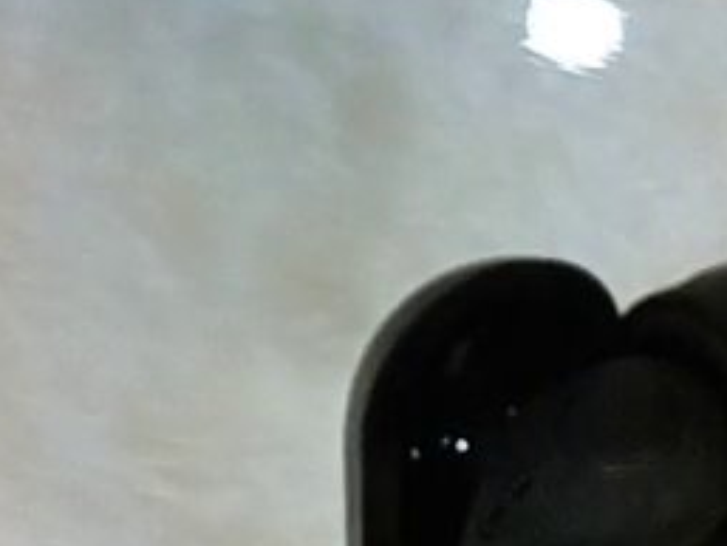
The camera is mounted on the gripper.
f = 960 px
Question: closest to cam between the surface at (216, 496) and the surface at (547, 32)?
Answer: the surface at (547, 32)

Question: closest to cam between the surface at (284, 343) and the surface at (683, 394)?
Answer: the surface at (683, 394)

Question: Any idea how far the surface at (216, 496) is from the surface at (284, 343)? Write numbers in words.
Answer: seven centimetres

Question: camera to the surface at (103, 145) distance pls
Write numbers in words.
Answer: thirty-two centimetres

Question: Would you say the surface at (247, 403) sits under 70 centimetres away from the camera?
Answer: yes

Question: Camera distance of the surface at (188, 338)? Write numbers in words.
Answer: thirty-three centimetres

